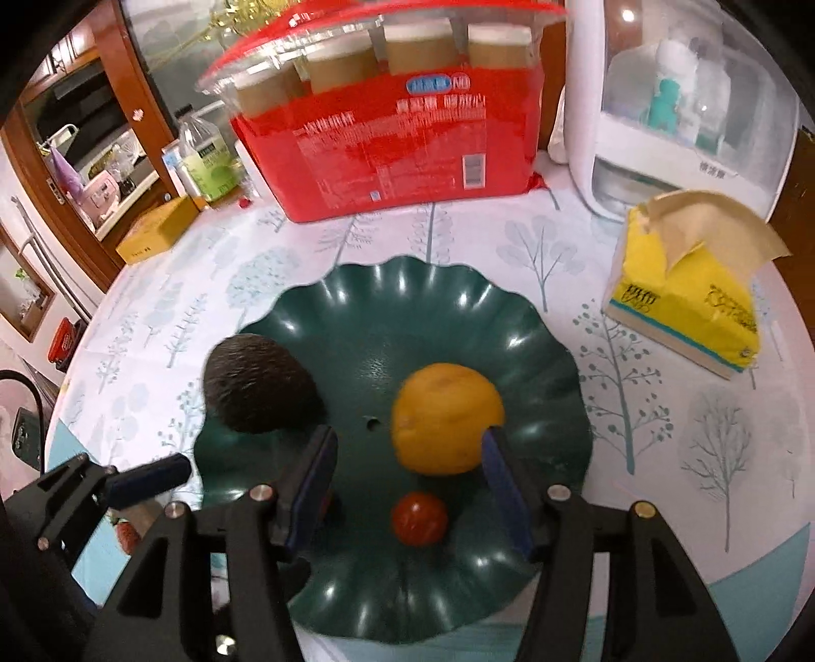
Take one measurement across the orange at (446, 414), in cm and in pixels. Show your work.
True span ≈ 5.4 cm
Endpoints: (413, 470), (473, 370)
Apparent span = √((473 - 413)² + (470 - 370)²) = 117 px
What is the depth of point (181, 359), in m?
0.24
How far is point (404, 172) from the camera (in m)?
0.26
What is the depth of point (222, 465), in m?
0.17
